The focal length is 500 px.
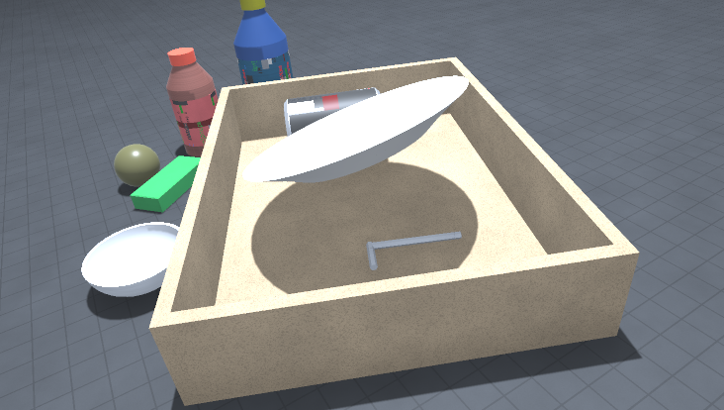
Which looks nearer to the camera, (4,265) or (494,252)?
(494,252)

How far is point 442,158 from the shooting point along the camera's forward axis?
0.57m

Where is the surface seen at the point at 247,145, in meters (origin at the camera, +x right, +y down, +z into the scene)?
(-0.148, -0.078, 0.648)

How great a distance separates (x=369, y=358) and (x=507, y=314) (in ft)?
0.31

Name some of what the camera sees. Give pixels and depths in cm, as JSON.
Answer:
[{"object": "plate", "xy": [357, 134], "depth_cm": 50.3}, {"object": "bowl", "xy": [131, 259], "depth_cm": 46.3}, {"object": "block", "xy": [166, 185], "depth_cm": 54.6}, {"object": "bottle", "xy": [191, 98], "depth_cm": 59.5}]

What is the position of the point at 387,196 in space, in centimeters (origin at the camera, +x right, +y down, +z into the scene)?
(2.6, -0.9, 51.9)

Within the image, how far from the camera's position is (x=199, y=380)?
32.5 centimetres

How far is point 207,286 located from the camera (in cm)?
39.3

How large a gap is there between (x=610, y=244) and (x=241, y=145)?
46.5cm

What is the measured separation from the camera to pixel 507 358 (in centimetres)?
34.6

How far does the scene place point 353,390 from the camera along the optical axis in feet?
1.10

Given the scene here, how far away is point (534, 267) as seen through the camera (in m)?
0.31

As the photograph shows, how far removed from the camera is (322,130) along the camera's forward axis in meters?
0.53

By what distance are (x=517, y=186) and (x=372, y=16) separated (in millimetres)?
814

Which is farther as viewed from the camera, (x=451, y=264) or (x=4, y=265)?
(x=4, y=265)

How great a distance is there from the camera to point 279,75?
636 mm

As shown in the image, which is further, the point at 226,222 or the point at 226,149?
the point at 226,149

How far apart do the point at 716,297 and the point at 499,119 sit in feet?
0.75
